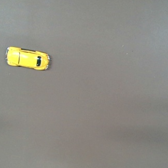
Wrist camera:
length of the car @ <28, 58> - 11.0cm
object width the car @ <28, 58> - 4.1cm
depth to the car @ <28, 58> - 49.7cm
